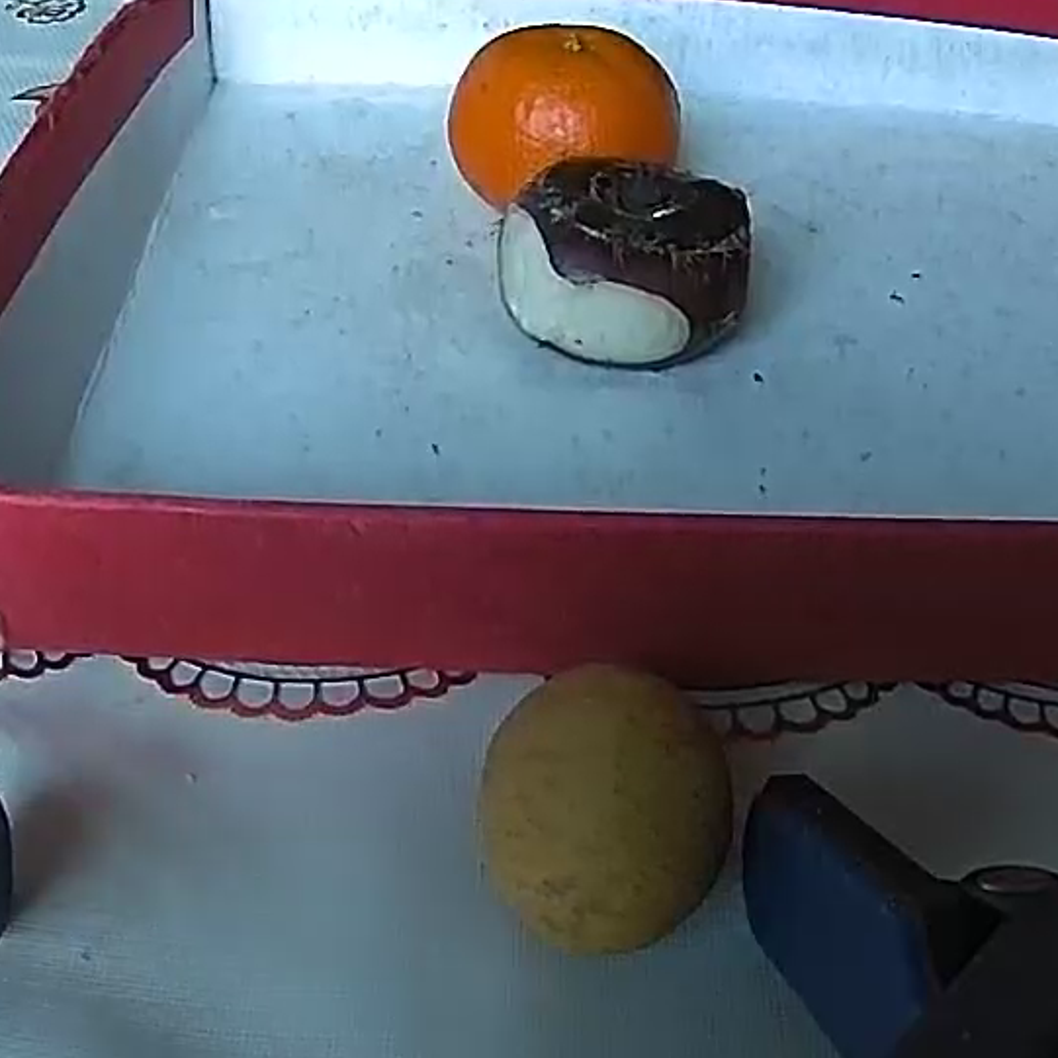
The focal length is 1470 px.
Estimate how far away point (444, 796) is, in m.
0.170
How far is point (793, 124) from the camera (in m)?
0.310
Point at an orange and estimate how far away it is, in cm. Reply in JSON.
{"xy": [542, 92], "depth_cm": 25.5}
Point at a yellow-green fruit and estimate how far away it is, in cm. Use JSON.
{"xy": [607, 781], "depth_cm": 14.4}
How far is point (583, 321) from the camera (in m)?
0.228
